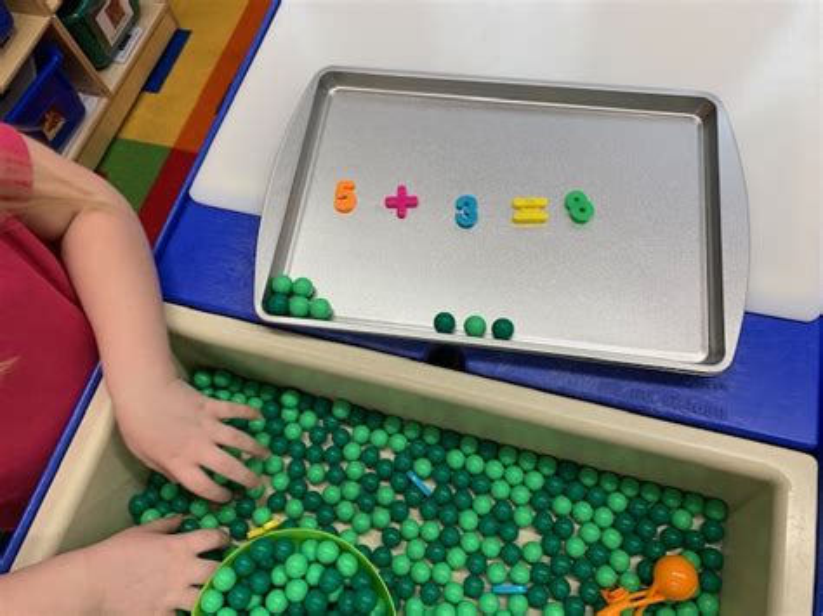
Whats the length of the metal baking sheet
[a] 0.78 metres
[b] 0.42 metres
[c] 0.23 metres
b
the depth at the metal baking sheet?
[a] 1.52 metres
[b] 0.99 metres
[c] 2.35 metres
b
